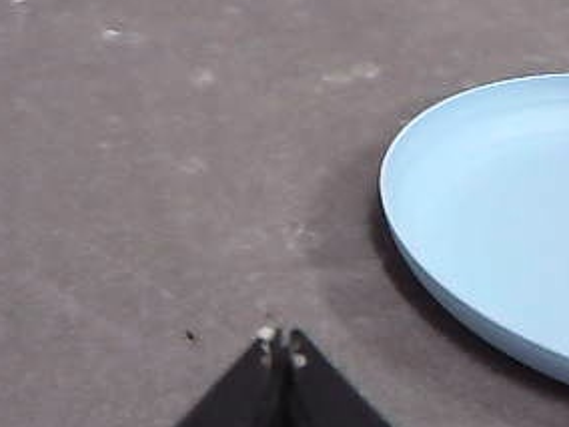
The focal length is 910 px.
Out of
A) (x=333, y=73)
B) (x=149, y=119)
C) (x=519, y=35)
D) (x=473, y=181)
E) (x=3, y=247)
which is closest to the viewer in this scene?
(x=3, y=247)

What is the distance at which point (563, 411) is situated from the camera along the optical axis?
27.7 centimetres

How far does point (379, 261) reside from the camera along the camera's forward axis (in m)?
0.338

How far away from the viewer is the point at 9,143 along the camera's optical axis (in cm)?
41.1

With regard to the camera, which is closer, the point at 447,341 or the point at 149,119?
the point at 447,341

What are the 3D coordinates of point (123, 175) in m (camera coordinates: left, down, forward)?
(0.069, -0.016, 0.388)

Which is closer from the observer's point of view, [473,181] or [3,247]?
[3,247]

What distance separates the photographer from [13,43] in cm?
50.1

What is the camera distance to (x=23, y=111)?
437mm

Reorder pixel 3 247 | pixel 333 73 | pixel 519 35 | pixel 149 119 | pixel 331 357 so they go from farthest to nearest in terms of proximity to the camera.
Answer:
1. pixel 519 35
2. pixel 333 73
3. pixel 149 119
4. pixel 3 247
5. pixel 331 357

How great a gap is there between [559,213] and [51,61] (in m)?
0.276

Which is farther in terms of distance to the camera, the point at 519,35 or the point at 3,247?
the point at 519,35

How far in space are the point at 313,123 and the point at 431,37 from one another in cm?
12.0

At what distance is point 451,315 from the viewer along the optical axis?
1.027 feet

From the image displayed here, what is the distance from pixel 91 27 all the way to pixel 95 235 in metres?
0.206

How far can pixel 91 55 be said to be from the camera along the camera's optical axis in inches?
19.24

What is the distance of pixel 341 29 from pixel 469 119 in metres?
0.149

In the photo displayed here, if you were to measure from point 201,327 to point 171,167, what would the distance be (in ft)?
0.345

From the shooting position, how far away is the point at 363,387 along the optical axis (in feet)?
0.936

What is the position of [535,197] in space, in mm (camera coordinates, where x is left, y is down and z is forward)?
(-100, -6, 364)

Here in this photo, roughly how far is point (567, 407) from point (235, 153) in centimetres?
18.6

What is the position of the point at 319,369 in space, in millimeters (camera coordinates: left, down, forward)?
(-5, 20, 118)

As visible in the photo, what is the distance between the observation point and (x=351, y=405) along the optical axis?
107mm
